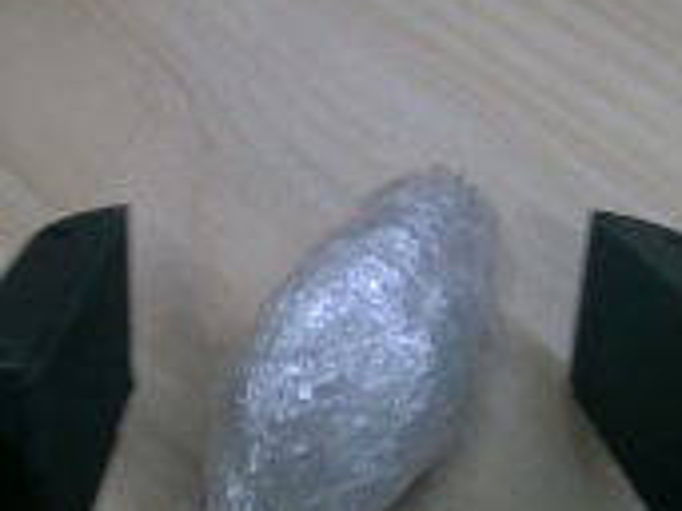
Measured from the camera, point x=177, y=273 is 4.7 in away.
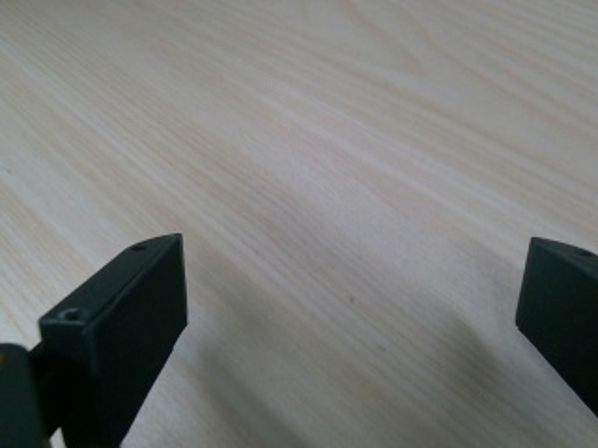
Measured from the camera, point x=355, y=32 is 6.6 in away.
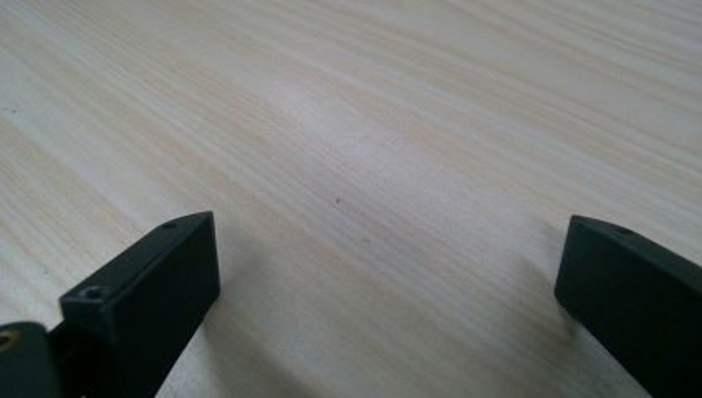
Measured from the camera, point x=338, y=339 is 3.8 in away.
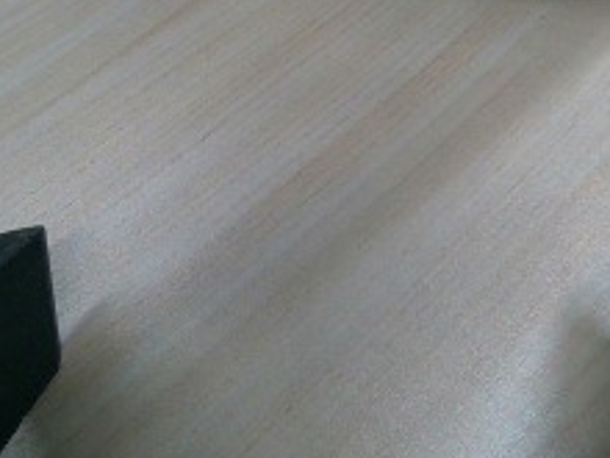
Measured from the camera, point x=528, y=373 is 3.9 in away.
